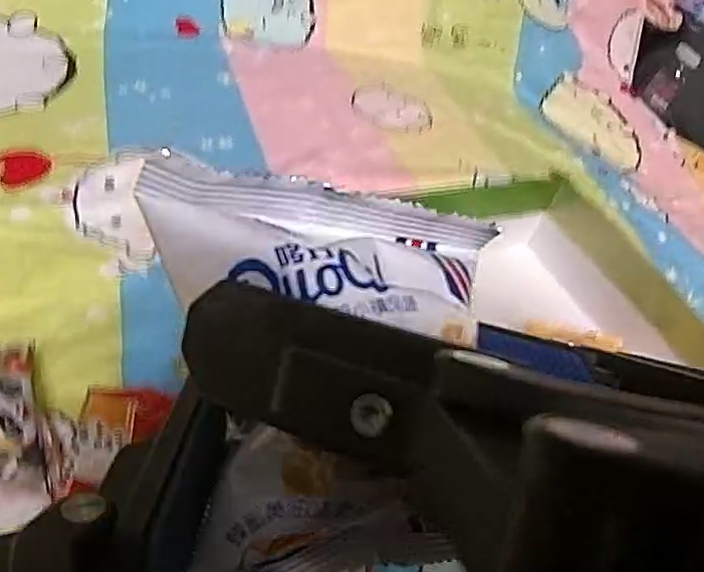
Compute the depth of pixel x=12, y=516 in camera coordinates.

Approximately 8.7 inches.

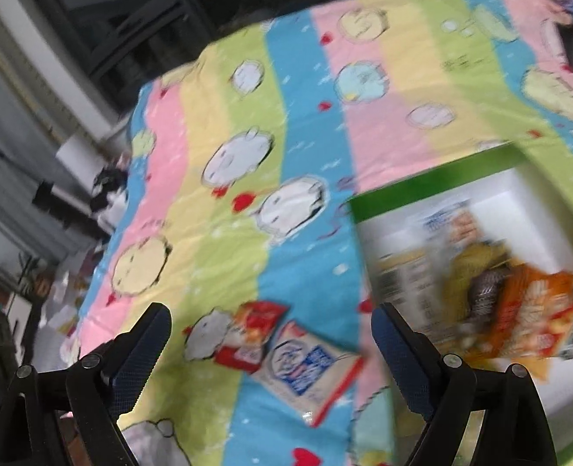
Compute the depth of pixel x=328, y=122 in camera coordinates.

Approximately 18.2 inches.

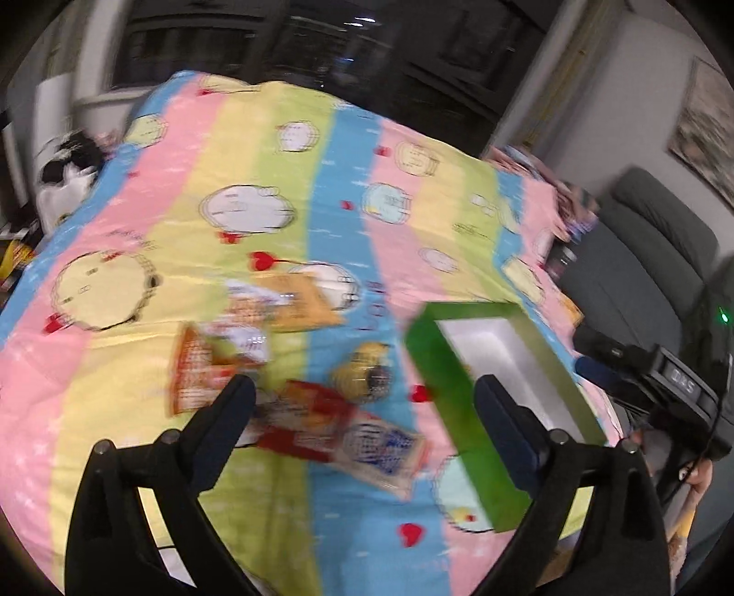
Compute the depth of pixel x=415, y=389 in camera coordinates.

Approximately 11.9 inches.

